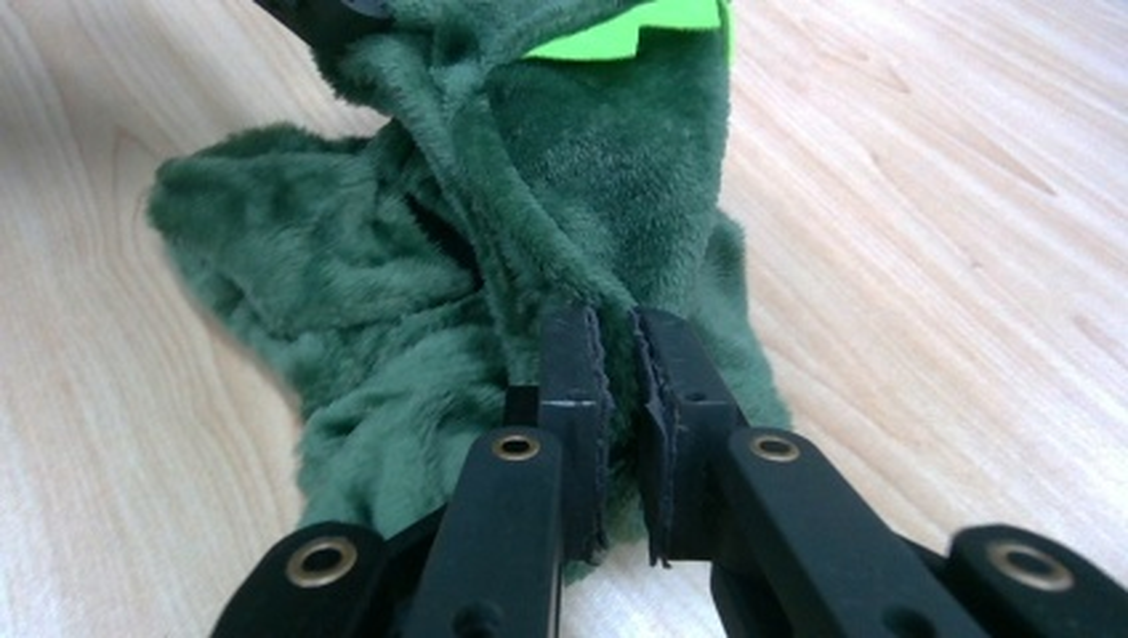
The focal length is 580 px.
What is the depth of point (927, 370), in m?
0.181
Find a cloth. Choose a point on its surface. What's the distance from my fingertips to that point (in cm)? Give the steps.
Where the fingertips would meet: pixel (608, 352), depth: about 11.2 cm
Cloth: pixel (381, 251), depth: about 15.8 cm
Ahead = object depth - fingertip depth = 15.8 - 11.2 = 4.6 cm
Right of the fingertips: about -5.8 cm
Down from the fingertips: about -2.5 cm
Straight-line distance = sqrt(ahead^2 + right^2 + down^2) = sqrt(4.6^2 + (-5.8)^2 + (-2.5)^2) = 7.8 cm
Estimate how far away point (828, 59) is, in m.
0.263
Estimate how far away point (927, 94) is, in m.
0.257
